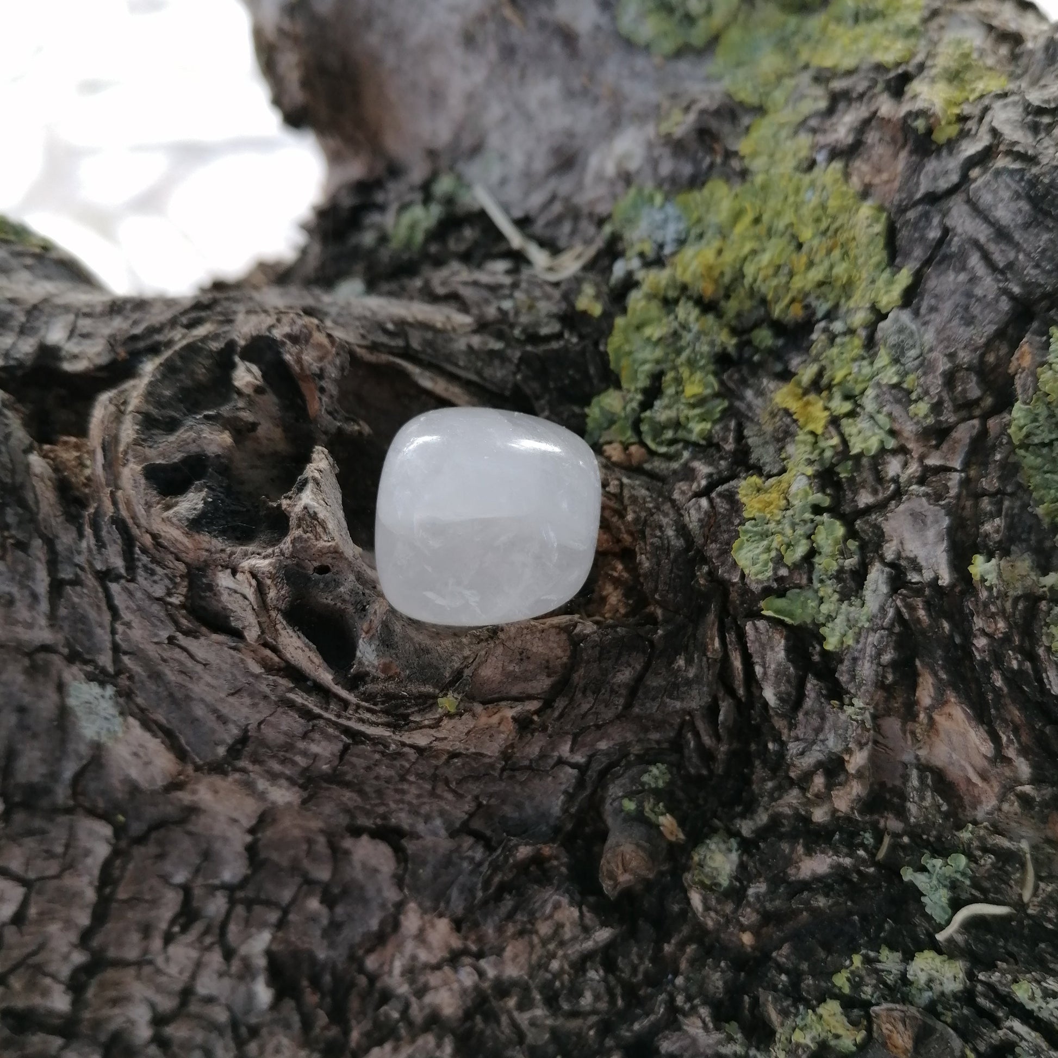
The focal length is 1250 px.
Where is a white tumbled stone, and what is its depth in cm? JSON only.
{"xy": [485, 517], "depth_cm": 12.4}
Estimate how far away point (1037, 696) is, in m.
0.117
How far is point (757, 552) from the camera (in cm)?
12.9
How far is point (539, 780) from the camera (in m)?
0.136
